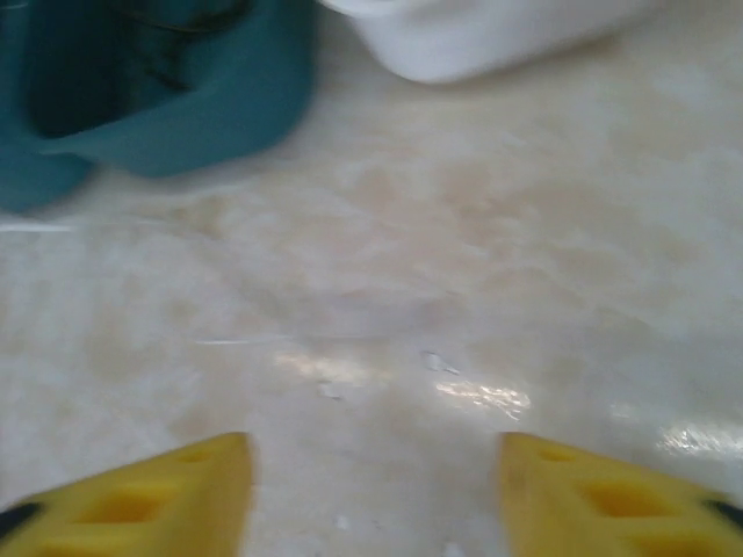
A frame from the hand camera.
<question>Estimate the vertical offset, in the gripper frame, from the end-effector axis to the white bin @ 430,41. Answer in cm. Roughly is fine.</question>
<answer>up by 8</answer>
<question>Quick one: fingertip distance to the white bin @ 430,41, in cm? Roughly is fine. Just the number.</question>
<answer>16</answer>
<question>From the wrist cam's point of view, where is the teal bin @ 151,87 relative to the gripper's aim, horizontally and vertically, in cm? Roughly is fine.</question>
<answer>left by 14; up by 6</answer>
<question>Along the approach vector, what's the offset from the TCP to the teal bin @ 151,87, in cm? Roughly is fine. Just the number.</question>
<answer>26</answer>
